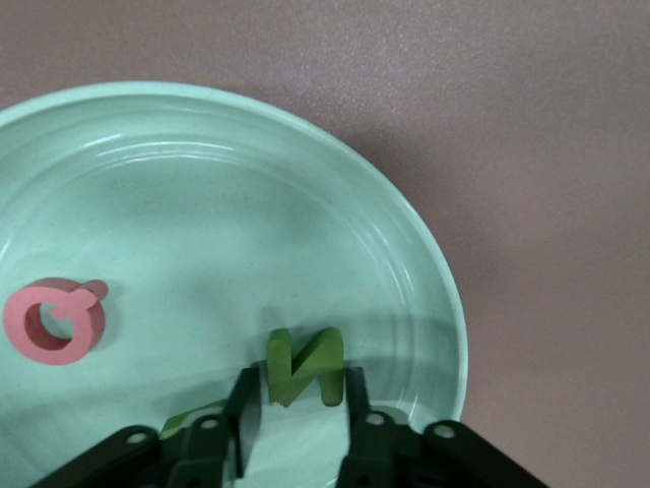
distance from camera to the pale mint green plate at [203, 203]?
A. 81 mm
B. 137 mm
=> B. 137 mm
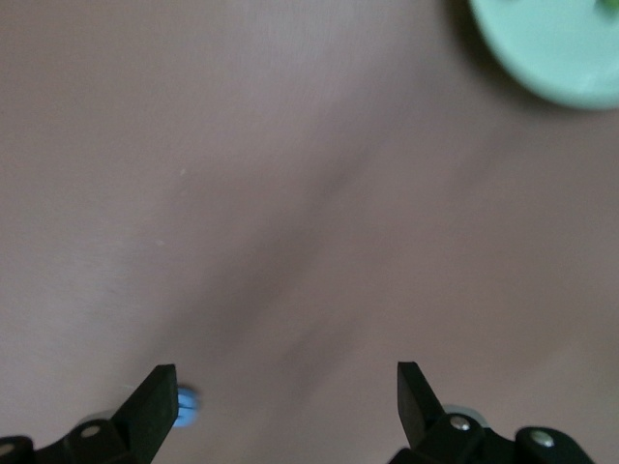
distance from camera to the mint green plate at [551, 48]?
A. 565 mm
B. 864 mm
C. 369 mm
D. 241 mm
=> D. 241 mm
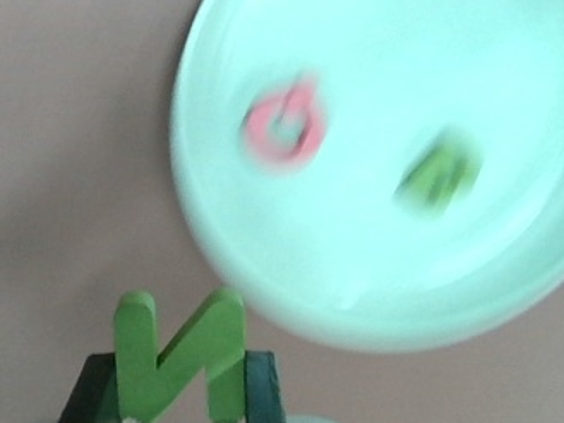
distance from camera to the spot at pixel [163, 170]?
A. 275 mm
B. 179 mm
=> A. 275 mm
